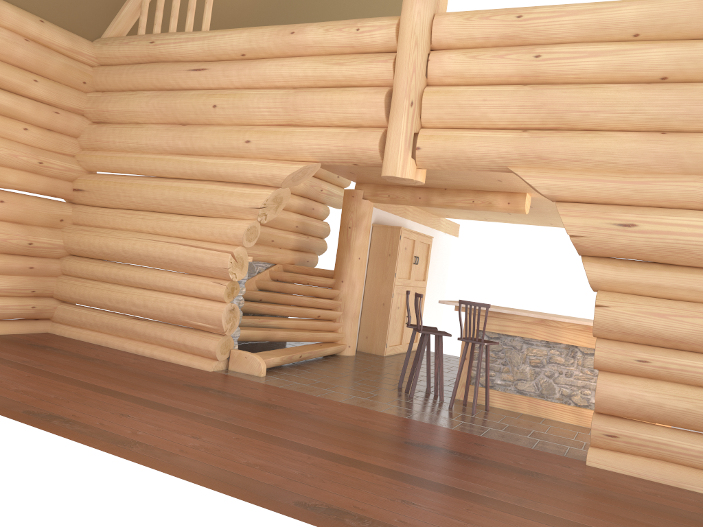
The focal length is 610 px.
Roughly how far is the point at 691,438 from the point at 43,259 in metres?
8.42

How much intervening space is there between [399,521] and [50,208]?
732 centimetres

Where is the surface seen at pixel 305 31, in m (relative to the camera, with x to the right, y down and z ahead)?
(-0.57, -2.84, 7.47)

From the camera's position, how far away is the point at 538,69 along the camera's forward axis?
6.25 meters

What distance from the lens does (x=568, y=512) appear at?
171 inches

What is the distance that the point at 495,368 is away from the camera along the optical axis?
25.8 feet

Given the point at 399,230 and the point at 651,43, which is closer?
the point at 651,43

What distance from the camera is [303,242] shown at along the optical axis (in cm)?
1155

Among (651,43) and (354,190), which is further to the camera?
(354,190)

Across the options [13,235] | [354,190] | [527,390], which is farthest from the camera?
[354,190]

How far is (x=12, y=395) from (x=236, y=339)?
3.10 m

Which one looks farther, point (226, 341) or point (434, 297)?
point (434, 297)

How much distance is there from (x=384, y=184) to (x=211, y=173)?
3501mm

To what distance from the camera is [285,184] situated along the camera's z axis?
7587 mm

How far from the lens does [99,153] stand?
8.98m

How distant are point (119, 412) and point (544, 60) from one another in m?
5.33

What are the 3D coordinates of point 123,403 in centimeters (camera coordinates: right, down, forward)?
(-213, 131, 568)

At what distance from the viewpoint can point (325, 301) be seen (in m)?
10.6

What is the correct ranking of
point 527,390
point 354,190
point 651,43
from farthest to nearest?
point 354,190
point 527,390
point 651,43

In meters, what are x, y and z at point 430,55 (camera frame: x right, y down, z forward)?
(0.88, -2.32, 6.77)

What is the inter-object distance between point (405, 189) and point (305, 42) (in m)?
3.53

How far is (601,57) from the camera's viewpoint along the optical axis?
235 inches

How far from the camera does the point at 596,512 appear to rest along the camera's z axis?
4416 millimetres
